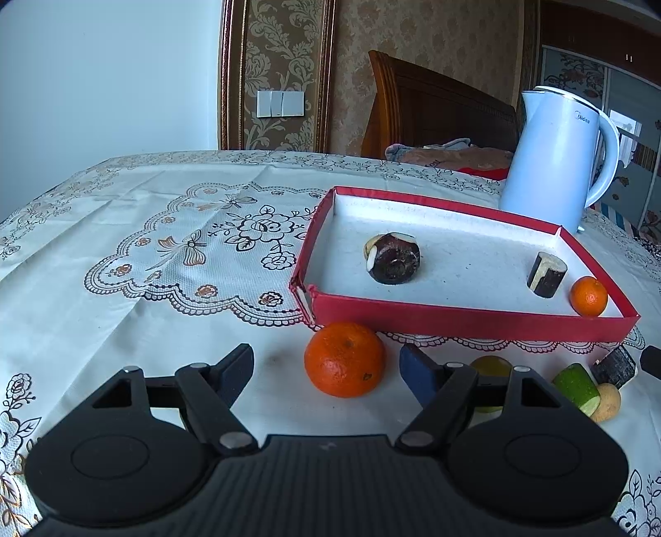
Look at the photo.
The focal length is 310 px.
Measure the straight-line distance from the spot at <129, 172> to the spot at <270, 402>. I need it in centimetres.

57.7 cm

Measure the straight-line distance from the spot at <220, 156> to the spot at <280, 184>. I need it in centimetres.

24.1 cm

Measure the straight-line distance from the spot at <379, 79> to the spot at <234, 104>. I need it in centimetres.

61.8 cm

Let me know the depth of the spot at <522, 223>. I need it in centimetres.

33.5 cm

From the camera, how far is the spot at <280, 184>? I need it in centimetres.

44.7 cm

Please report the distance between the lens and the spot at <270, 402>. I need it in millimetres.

155 mm

